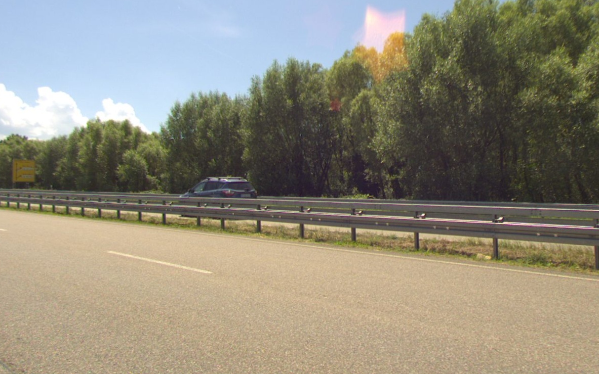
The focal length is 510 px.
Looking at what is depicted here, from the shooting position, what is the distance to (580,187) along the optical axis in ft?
86.2

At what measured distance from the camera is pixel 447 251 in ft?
35.8

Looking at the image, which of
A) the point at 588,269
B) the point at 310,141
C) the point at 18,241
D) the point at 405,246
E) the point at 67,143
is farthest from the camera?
the point at 67,143

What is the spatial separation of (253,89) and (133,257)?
3497 centimetres

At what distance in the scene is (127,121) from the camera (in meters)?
64.8

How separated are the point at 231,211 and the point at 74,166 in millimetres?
60364

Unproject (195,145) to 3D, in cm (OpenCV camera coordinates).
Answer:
(-1075, -421, 5377)

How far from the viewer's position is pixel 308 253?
11.1 meters

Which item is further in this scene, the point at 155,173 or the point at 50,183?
the point at 50,183

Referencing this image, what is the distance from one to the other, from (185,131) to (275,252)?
45.5 meters

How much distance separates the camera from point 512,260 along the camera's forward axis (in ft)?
31.4

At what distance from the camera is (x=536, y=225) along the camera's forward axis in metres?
9.83

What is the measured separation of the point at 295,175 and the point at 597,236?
34.7 m

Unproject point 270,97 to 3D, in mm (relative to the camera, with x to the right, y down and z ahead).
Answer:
(-2277, -6911, 40170)

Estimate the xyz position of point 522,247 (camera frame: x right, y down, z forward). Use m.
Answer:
(4.81, 1.29, 10.54)

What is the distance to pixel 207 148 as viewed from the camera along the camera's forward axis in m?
49.8

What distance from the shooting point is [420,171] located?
30980 mm

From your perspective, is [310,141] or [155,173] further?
[155,173]

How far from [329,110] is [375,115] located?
801cm

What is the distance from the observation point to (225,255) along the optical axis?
10.9 metres

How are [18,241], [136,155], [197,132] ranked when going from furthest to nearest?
[136,155]
[197,132]
[18,241]

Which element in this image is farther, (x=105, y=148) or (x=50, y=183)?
(x=50, y=183)

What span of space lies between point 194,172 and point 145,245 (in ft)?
125
